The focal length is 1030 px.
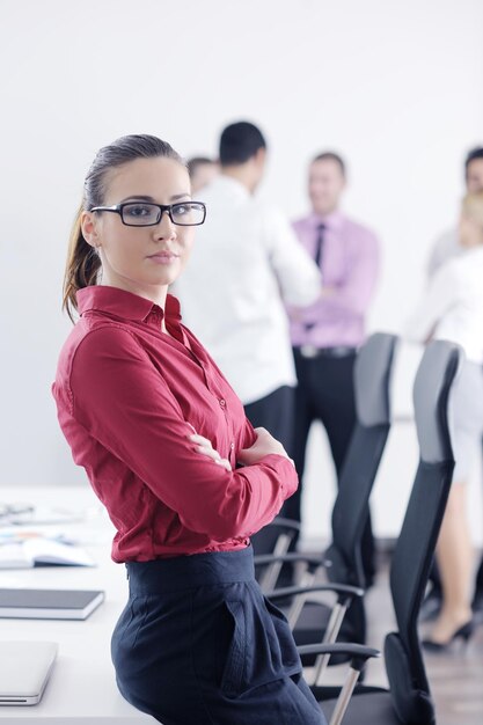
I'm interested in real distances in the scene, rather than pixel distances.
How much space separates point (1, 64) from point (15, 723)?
3895 mm

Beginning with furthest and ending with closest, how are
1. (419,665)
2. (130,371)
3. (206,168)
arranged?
(206,168) > (419,665) > (130,371)

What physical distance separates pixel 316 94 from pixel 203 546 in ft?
12.7

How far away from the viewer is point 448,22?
16.6 ft

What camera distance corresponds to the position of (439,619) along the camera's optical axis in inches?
154

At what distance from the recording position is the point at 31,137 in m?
4.70

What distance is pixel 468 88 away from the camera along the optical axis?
5.11m

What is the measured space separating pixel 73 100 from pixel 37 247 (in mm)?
695

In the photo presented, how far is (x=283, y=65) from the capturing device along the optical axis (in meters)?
4.91

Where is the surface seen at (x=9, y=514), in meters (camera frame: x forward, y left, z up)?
(2.52, 0.57, -0.37)

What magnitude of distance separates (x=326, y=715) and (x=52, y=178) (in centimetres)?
332

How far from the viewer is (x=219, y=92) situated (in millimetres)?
4859

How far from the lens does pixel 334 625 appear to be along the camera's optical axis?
93.0 inches

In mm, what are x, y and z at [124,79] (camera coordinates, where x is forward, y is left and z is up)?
(4789, 544, 1316)

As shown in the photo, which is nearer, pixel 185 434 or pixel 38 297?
pixel 185 434

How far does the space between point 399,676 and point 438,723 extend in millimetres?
1204

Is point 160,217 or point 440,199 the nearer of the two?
point 160,217

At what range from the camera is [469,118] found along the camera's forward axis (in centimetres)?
513

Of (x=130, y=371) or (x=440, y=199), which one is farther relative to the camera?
(x=440, y=199)

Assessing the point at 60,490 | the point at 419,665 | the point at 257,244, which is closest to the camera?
the point at 419,665

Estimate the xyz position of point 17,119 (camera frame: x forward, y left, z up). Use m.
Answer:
(4.70, 1.02, 1.11)

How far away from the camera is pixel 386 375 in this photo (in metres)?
2.55

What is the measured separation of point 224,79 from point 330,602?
245 centimetres
